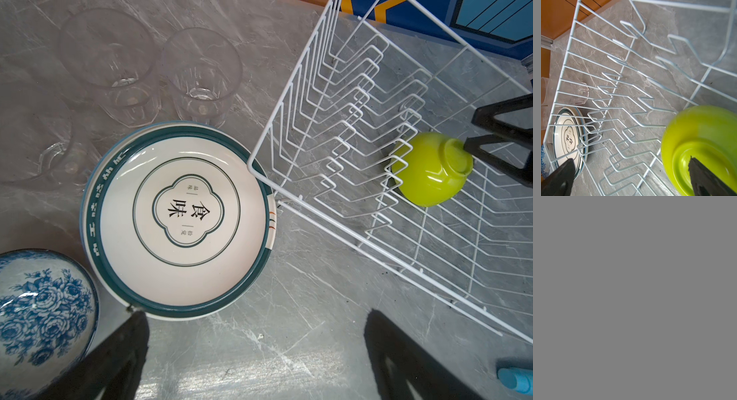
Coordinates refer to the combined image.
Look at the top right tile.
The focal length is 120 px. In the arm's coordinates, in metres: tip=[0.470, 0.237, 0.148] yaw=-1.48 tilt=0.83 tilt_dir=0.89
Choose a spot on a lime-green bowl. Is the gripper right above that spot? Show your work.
Lime-green bowl: at (716, 141)
Going straight down, the gripper lands at: (661, 145)
Offset right in the image ≈ 0.057 m
Offset up in the image ≈ 0.015 m
Image right, in the arm's axes = (cos(yaw), sin(yaw)) = (cos(-1.48), sin(-1.48)) = (0.091, -0.996)
Image up, in the arm's axes = (-sin(yaw), cos(yaw)) = (0.996, 0.091)
Move = offset right × image right + offset up × image up = 0.057 × (0.091, -0.996) + 0.015 × (0.996, 0.091) = (0.020, -0.055) m
Target = tip + move = (0.470, 0.237) + (0.020, -0.055) = (0.490, 0.182) m
Length of the move = √(0.020² + (-0.055)²) = 0.059 m
Lined up (within 0.02 m)? 0.059 ≥ 0.02, so no
